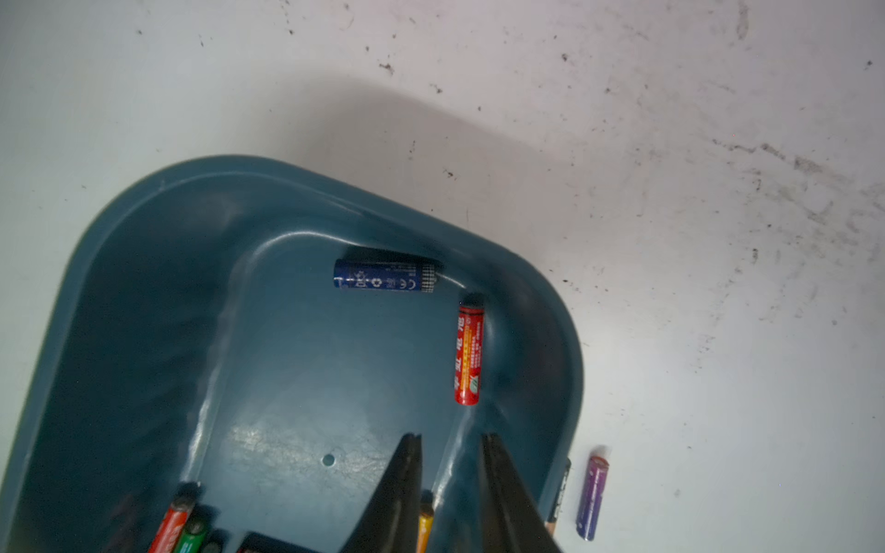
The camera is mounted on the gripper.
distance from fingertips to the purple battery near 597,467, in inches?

Estimated at 5 inches.

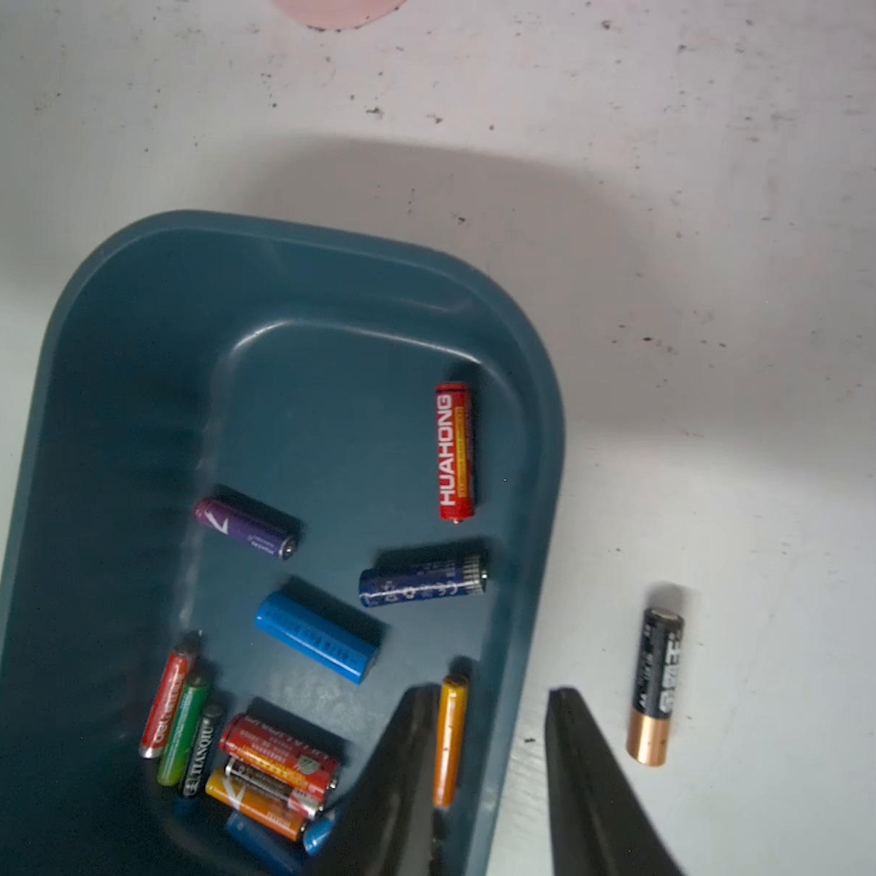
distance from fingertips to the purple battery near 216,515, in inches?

Estimated at 6 inches.

